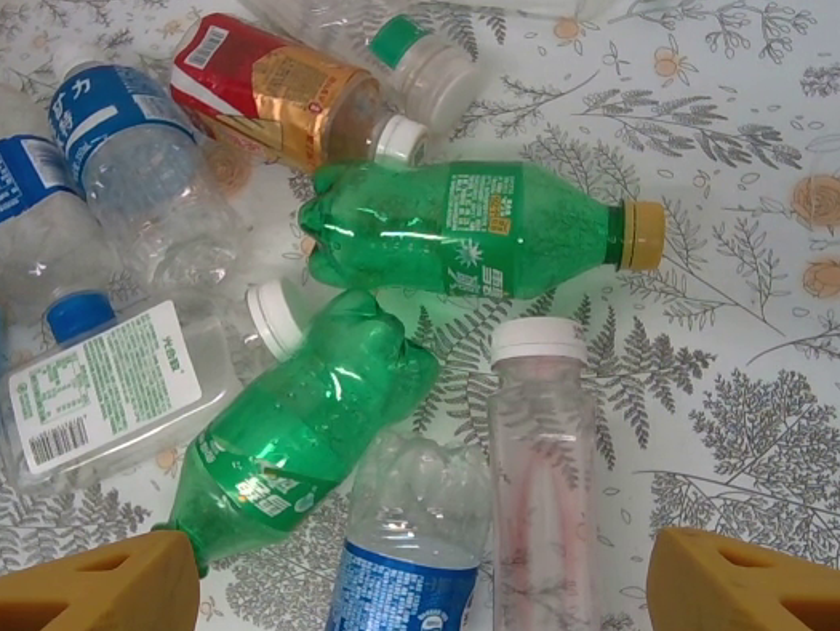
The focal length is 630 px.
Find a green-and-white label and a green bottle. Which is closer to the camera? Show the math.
Green-and-white label: pixel (124, 380), depth ≈ 29.7 cm
Green bottle: pixel (452, 228), depth ≈ 26.6 cm
Comparison: 26.6 < 29.7
Answer: green bottle
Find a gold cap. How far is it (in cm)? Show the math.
Pixel: (644, 217)
Opposite edges: (640, 269), (647, 202)
Span in pixels = √((647 − 640)² + (269 − 202)²) = 67 px
Real span ≈ 2.8 cm
Depth = focal length × real span / span in pixels = 630 × 2.8 / 67 = 26.3 cm
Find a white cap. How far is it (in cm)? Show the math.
Pixel: (530, 337)
Opposite edges: (491, 341), (582, 339)
Span in pixels = √((582 − 491)² + (341 − 339)²) = 91 px
Real span ≈ 3.7 cm
Depth = focal length × real span / span in pixels = 630 × 3.7 / 91 = 25.6 cm
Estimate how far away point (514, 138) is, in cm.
33.5
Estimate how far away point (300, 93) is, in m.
0.299
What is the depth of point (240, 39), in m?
0.310
